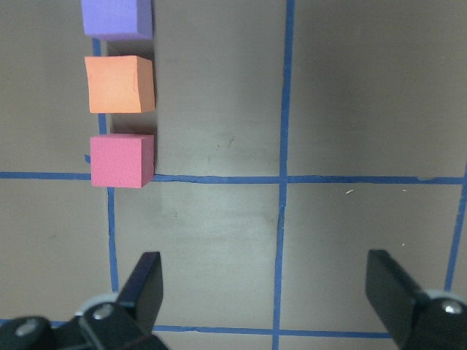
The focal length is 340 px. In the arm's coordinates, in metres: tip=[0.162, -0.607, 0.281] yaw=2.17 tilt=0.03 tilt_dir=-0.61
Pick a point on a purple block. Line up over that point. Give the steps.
Purple block: at (109, 20)
Spot straight below the gripper: (259, 154)
Gap right in the image ≈ -0.158 m
Gap up in the image ≈ 0.157 m
Image right, in the arm's axes = (cos(yaw), sin(yaw)) = (cos(2.17), sin(2.17)) = (-0.564, 0.826)
Image up, in the arm's axes = (-sin(yaw), cos(yaw)) = (-0.826, -0.564)
Move = gap right × image right + gap up × image up = -0.158 × (-0.564, 0.826) + 0.157 × (-0.826, -0.564) = (-0.041, -0.219) m
Goal = tip + move = (0.162, -0.607) + (-0.041, -0.219) = (0.121, -0.826) m
Distance to move = √((-0.041)² + (-0.219)²) = 0.223 m
Already lined up (within 0.02 m)? 0.223 ≥ 0.02, so no
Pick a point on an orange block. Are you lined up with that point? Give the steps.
Orange block: at (120, 80)
Spot straight below the gripper: (259, 154)
Gap right in the image ≈ -0.153 m
Gap up in the image ≈ 0.095 m
Image right, in the arm's axes = (cos(yaw), sin(yaw)) = (cos(2.17), sin(2.17)) = (-0.564, 0.826)
Image up, in the arm's axes = (-sin(yaw), cos(yaw)) = (-0.826, -0.564)
Move = gap right × image right + gap up × image up = -0.153 × (-0.564, 0.826) + 0.095 × (-0.826, -0.564) = (0.008, -0.180) m
Goal = tip + move = (0.162, -0.607) + (0.008, -0.180) = (0.170, -0.787) m
Distance to move = √(0.008² + (-0.180)²) = 0.180 m
Lined up (within 0.02 m)? 0.180 ≥ 0.02, so no
